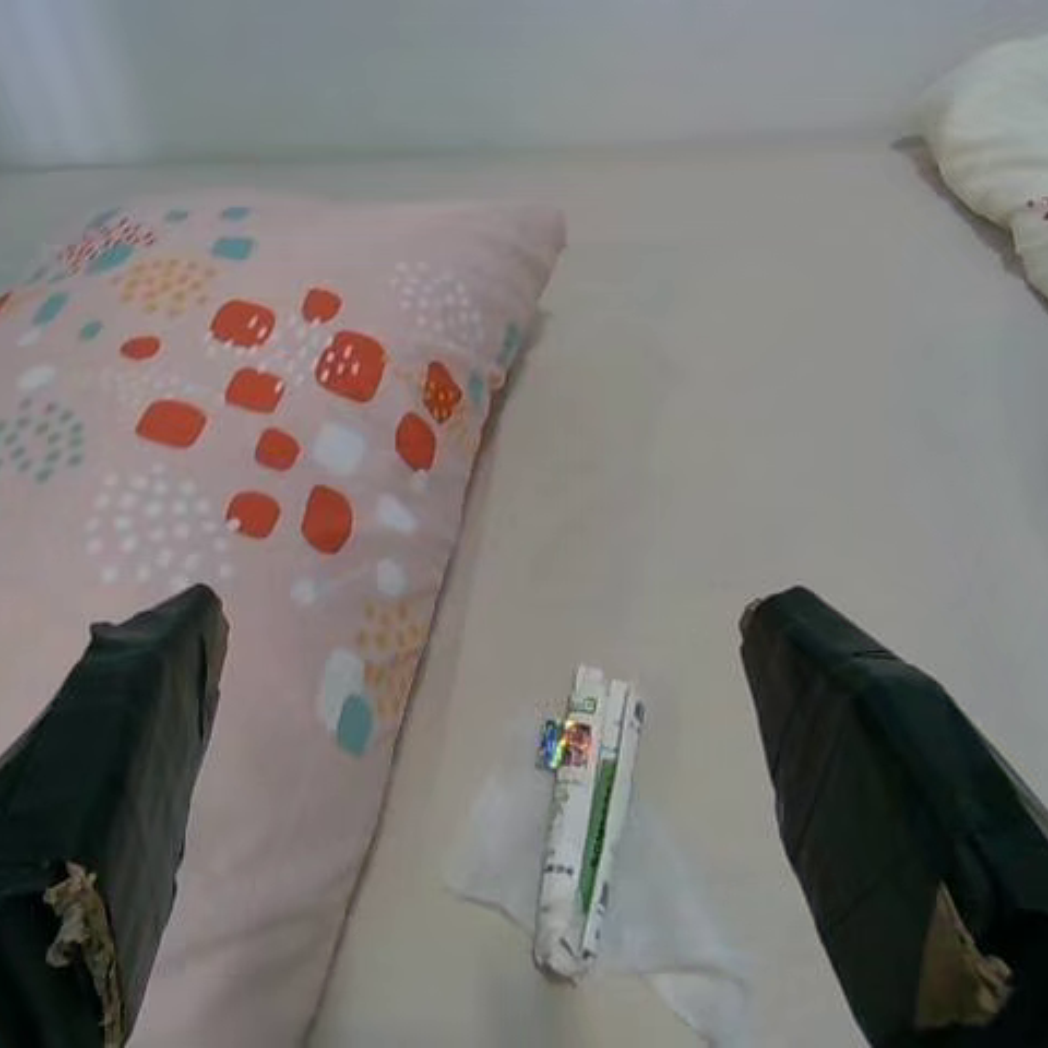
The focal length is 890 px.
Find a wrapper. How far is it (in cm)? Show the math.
Location: (588, 819)
Opposite edges: (551, 819), (624, 831)
Size in pixels = sqrt((624 - 551)^2 + (831 - 819)^2) = 74 px
Physical size: about 3.1 cm
Distance = focal length * physical size / size in pixels = 890 * 3.1 / 74 = 37.3 cm
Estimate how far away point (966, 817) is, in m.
0.07
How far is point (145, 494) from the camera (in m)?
0.37
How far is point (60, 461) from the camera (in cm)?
38.4
